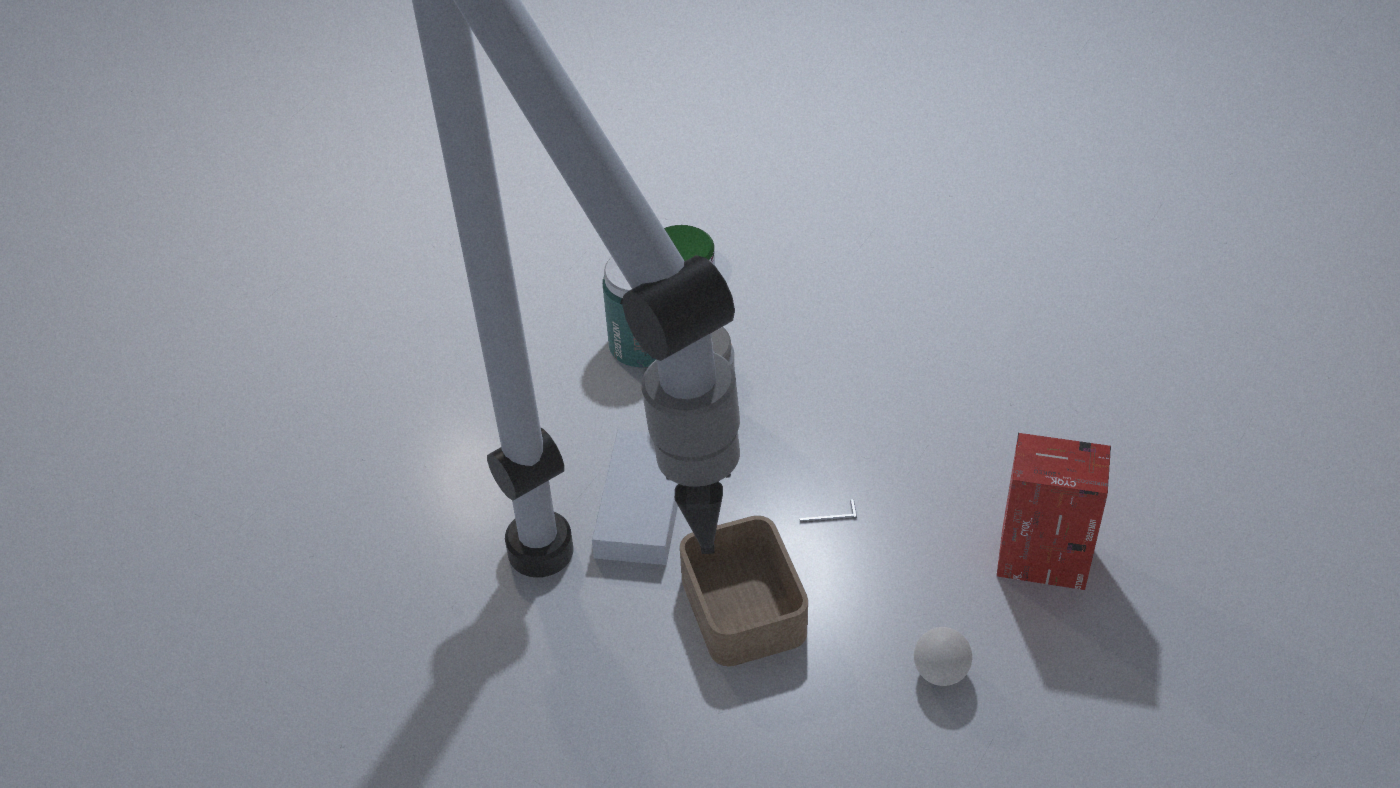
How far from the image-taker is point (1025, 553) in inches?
65.10

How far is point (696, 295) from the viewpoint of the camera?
43.42 inches

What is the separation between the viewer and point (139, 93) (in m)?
2.31

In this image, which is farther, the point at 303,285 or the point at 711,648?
the point at 303,285

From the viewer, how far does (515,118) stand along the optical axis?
88.40 inches

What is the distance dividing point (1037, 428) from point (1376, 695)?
45.0 cm

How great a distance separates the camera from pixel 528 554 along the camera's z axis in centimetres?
168.7

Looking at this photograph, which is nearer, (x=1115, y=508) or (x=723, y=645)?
(x=723, y=645)

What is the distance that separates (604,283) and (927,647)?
570 millimetres

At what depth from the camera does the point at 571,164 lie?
1126mm

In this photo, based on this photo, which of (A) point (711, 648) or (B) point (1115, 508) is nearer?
(A) point (711, 648)

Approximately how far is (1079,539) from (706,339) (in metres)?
0.64

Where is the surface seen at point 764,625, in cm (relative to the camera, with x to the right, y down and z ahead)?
(6.3, 22.6, 159.4)

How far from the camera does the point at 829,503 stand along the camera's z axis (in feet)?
5.79

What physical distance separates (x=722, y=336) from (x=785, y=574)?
27.4 cm

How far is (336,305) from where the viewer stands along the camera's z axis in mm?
2002

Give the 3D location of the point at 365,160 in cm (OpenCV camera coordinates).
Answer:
(-45.0, -31.4, 219.3)
